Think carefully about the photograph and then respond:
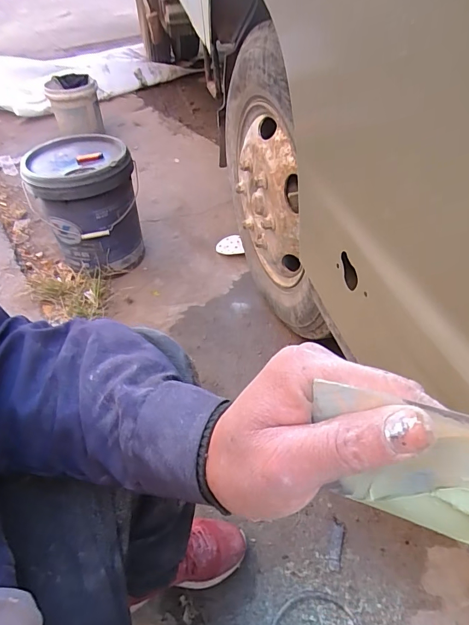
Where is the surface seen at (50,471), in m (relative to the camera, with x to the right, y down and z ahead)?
(-0.137, 0.118, 0.292)

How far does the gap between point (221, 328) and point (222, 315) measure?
0.05 m

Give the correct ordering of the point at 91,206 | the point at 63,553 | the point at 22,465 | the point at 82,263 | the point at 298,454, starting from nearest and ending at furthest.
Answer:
the point at 298,454 → the point at 22,465 → the point at 63,553 → the point at 91,206 → the point at 82,263

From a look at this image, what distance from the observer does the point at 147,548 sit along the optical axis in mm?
528

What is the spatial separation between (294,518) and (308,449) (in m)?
0.71

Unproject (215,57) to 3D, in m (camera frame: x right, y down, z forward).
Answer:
(-0.067, -0.906, 1.399)

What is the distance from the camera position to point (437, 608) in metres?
0.69

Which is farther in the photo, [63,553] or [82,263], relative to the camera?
[82,263]

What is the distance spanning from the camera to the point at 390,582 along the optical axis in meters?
0.72

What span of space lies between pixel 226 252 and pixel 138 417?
1234mm

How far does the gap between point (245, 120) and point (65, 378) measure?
929 mm

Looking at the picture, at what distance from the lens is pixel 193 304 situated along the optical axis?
124.1cm

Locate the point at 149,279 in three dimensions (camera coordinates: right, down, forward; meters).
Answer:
(-0.293, -0.113, 1.356)

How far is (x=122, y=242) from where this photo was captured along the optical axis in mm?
1312

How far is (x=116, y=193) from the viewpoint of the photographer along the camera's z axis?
3.919ft

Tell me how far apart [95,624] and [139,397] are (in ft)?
0.72

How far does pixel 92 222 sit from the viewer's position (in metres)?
1.19

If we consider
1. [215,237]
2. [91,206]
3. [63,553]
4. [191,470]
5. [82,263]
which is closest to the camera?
[191,470]

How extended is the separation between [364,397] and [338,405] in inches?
0.55

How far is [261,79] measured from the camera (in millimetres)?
822

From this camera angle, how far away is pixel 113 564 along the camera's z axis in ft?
1.13

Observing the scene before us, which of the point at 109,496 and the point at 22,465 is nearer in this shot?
the point at 22,465

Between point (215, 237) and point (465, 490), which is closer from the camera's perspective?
point (465, 490)
